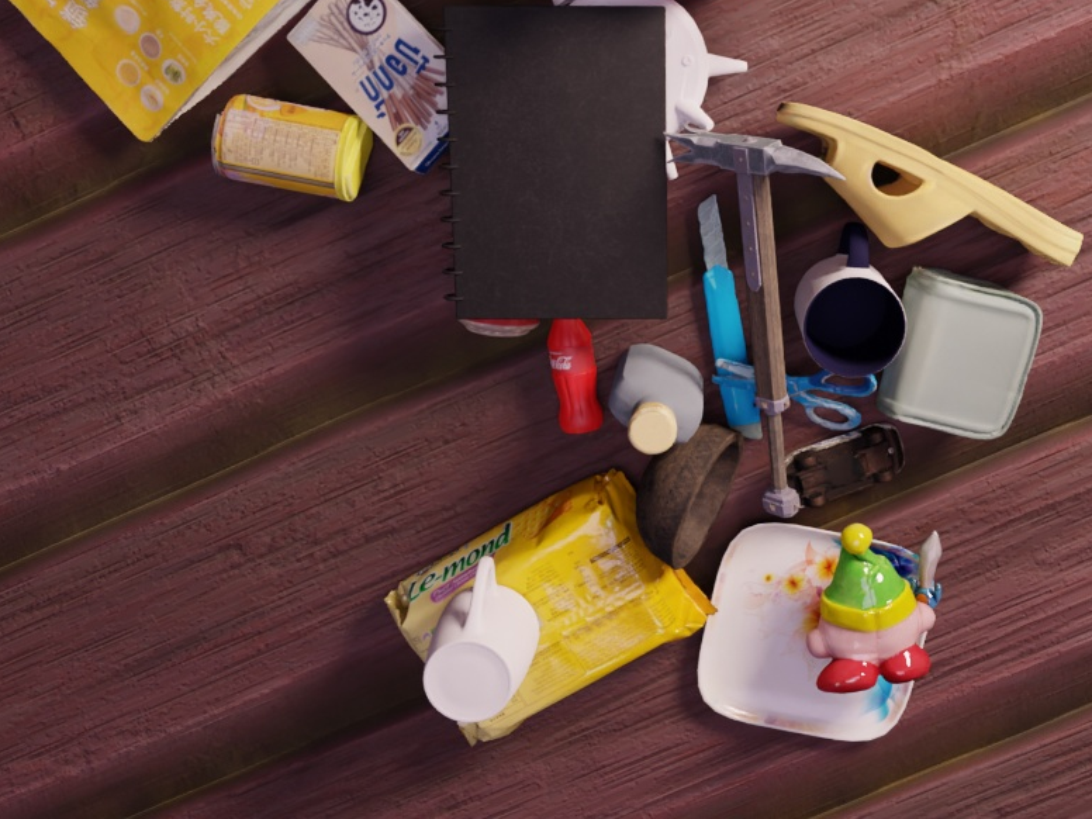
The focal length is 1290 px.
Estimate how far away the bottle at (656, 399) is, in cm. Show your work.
Edges: (654, 344), (654, 455)
Physical size across the line of sight ≈ 8.6 cm
Size in the image = 455 - 344 = 111 px
Distance from the camera = focal length * physical size / size in the image = 1290 * 8.6 / 111 = 99.9 cm
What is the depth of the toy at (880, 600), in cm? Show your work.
Edges: (857, 523), (857, 692)
Physical size across the line of sight ≈ 13.9 cm
Size in the image = 692 - 523 = 169 px
Distance from the camera = focal length * physical size / size in the image = 1290 * 13.9 / 169 = 106.1 cm
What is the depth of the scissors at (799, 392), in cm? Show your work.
Edges: (713, 376), (873, 394)
Physical size across the line of sight ≈ 13.0 cm
Size in the image = sqrt((873 - 713)^2 + (394 - 376)^2) = 161 px
Distance from the camera = focal length * physical size / size in the image = 1290 * 13.0 / 161 = 104.2 cm
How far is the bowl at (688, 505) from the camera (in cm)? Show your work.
Edges: (725, 427), (657, 557)
Physical size across the line of sight ≈ 11.9 cm
Size in the image = sqrt((725 - 657)^2 + (557 - 427)^2) = 147 px
Distance from the camera = focal length * physical size / size in the image = 1290 * 11.9 / 147 = 104.4 cm
